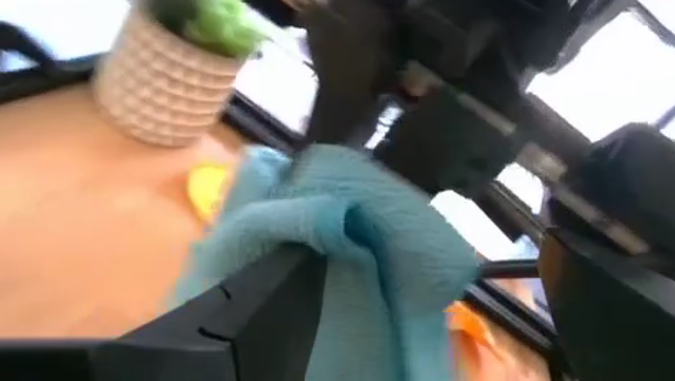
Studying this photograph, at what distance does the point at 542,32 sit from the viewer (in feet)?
0.400

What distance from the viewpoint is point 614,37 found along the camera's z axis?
279.0 centimetres

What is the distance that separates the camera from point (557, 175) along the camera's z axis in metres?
0.131

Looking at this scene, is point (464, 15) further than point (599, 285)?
Yes

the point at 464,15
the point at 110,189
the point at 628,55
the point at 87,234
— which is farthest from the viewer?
the point at 628,55

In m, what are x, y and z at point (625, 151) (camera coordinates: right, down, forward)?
(0.076, -0.010, 0.114)

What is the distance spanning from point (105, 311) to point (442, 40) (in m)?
0.338

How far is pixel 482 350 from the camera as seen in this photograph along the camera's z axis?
0.603 metres

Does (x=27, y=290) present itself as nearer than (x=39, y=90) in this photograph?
Yes

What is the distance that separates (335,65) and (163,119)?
0.419m

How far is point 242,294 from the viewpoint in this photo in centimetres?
7.3

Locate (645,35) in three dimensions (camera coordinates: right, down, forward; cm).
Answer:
(196.2, -98.8, 269.6)

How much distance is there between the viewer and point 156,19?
1.570ft

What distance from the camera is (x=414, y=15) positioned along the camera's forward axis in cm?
13.0

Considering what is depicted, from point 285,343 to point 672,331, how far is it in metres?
0.058

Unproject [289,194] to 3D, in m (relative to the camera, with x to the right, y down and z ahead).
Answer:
(-0.013, 0.001, 0.135)

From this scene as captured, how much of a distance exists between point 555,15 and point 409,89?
0.153 feet

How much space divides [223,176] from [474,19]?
46.1 centimetres

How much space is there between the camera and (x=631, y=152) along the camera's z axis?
11.3cm

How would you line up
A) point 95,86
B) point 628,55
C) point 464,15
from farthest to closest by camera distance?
point 628,55, point 95,86, point 464,15

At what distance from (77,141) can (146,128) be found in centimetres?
6.6

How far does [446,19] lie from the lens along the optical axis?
0.413ft
